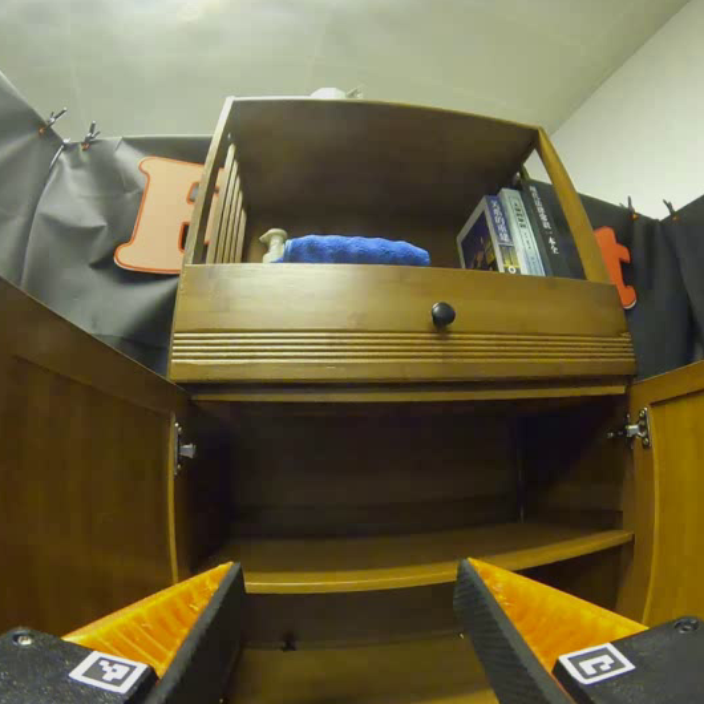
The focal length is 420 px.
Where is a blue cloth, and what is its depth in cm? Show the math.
Position in the image: (314, 249)
Endpoints: (285, 248), (427, 251)
Span in pixels = sqrt((427 - 285)**2 + (251 - 248)**2) = 142 px
Actual span ~ 16.9 cm
Distance from the camera = focal length * actual span / span in pixels = 420 * 16.9 / 142 = 50.0 cm
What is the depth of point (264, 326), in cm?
41.0
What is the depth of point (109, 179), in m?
0.76
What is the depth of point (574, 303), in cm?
46.0
